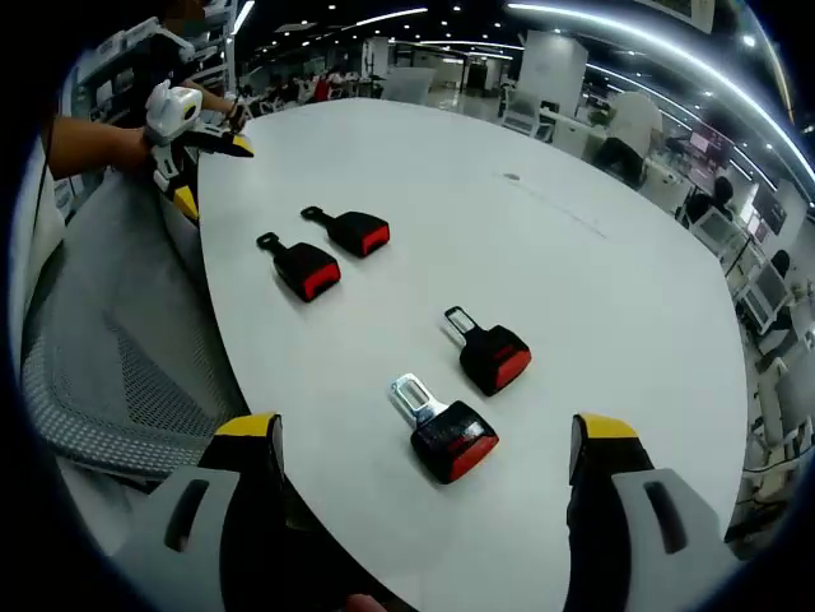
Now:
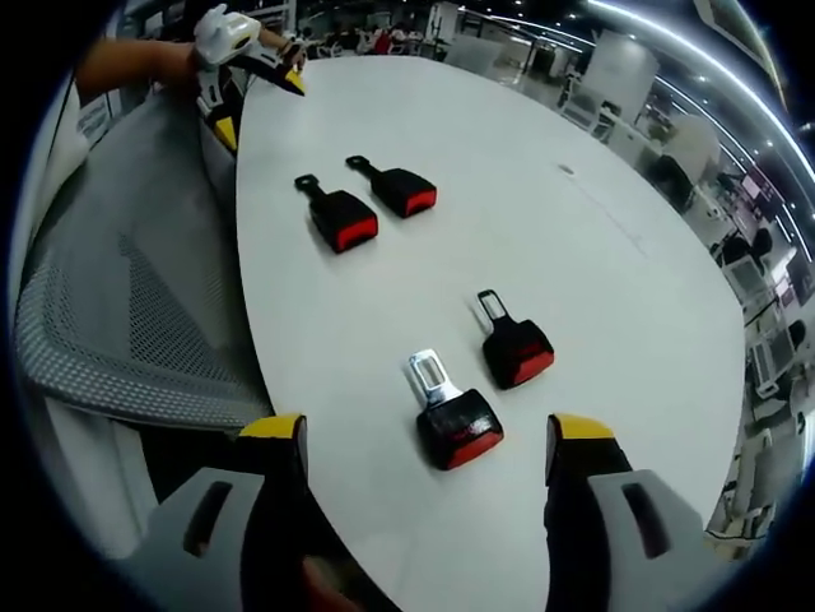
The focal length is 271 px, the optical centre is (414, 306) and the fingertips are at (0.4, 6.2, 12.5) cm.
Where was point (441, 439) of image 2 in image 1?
[437, 453]
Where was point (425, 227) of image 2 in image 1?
[385, 262]
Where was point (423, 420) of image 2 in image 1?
[416, 439]
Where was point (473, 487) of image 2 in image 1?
[480, 494]
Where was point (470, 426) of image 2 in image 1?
[462, 435]
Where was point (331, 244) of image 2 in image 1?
[300, 294]
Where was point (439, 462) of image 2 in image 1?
[441, 476]
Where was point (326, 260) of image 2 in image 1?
[297, 310]
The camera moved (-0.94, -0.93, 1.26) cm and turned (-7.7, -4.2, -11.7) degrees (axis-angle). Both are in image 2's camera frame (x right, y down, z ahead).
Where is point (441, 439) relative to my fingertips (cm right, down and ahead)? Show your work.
In image 1: (437, 453)
Lens distortion: too large to triangulate
Depth by eye ≈ 16.7 cm
Right of the camera ≈ 1.9 cm
Down from the camera ≈ 9.0 cm
From the fingertips = (right, down, depth) - fingertips = (1.9, 9.0, 16.7) - (0.4, 6.2, 12.5) = (1.5, 2.8, 4.2) cm
Is that point where the fingertips would close? no
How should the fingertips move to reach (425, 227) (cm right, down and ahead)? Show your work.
In image 1: (385, 262)
Lens distortion: small
Corrected for the turn = (385, 262) rotated by (7.7, 4.2, 11.7) degrees = (418, 221)
Disparity in x = 418 - 425 = -7 px, too small to triangulate
Depth by eye ≈ 31.0 cm
Right of the camera ≈ 1.4 cm
Down from the camera ≈ -9.3 cm
From the fingertips = (right, down, depth) - fingertips = (1.4, -9.3, 31.0) - (0.4, 6.2, 12.5) = (1.0, -15.5, 18.5) cm
Is that point where the fingertips would close? no
